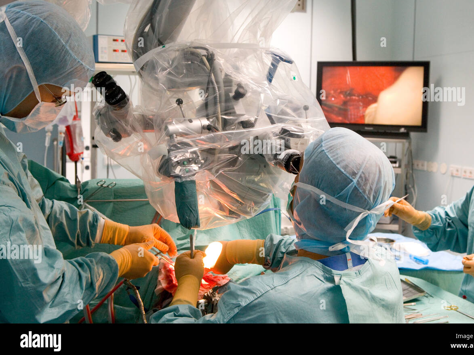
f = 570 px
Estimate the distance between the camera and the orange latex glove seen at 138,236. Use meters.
1.50 m
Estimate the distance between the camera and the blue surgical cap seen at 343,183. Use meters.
1.10 m
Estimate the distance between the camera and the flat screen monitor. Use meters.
3.10 m
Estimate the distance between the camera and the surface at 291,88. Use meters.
1.23 m
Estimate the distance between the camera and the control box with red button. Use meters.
2.36 m
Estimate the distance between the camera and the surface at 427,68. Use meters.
2.94 m
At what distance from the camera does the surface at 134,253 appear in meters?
1.29 m
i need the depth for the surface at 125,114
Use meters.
1.13 m
